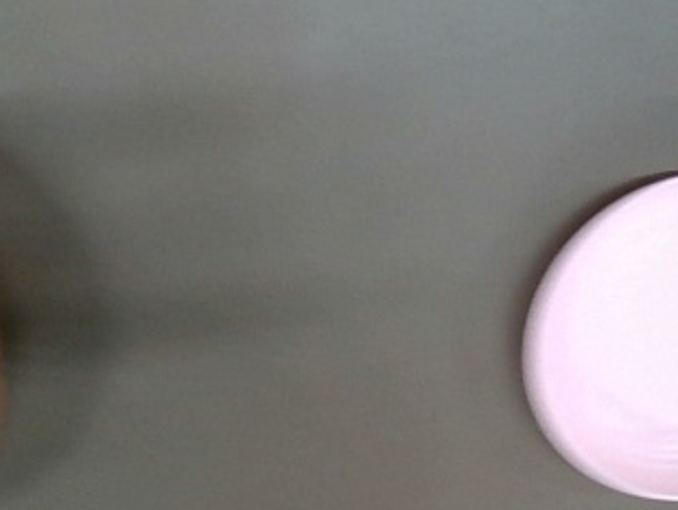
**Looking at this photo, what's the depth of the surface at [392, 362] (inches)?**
About 19.5 in from the camera.

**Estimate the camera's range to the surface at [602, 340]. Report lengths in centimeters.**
Roughly 48.2 cm.

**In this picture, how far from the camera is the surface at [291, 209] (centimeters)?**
The surface at [291, 209] sits about 47.0 cm away.

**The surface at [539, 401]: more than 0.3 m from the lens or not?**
yes

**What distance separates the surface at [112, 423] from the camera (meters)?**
I'd say 0.502 m.

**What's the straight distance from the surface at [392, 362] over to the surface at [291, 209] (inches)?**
Approximately 4.3 in.

